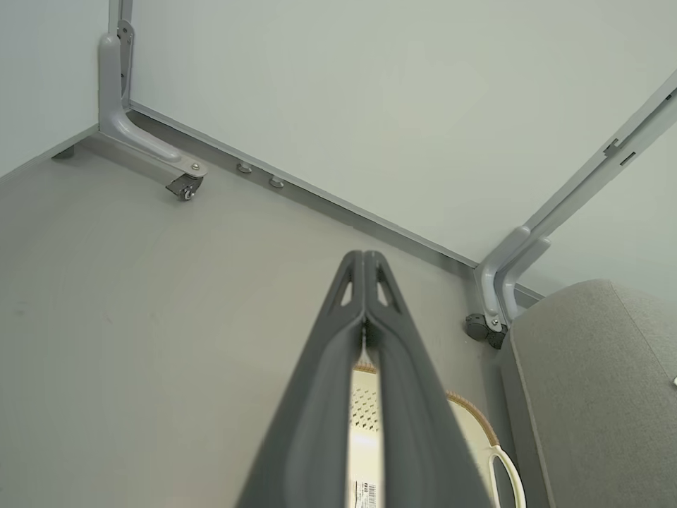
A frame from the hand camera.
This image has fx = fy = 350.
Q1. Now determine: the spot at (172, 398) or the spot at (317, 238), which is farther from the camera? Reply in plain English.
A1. Between the spot at (172, 398) and the spot at (317, 238), the greater distance from the camera belongs to the spot at (317, 238).

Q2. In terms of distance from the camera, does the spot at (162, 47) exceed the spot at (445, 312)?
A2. nope

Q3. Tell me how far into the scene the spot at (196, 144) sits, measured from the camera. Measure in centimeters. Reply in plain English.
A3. In this image, the depth of the spot at (196, 144) is roughly 85.8 cm.

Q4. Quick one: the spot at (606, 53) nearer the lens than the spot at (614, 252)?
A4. yep

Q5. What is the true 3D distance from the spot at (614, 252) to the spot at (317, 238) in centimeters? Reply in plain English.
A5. The actual distance between the spot at (614, 252) and the spot at (317, 238) is close to 75.1 cm.

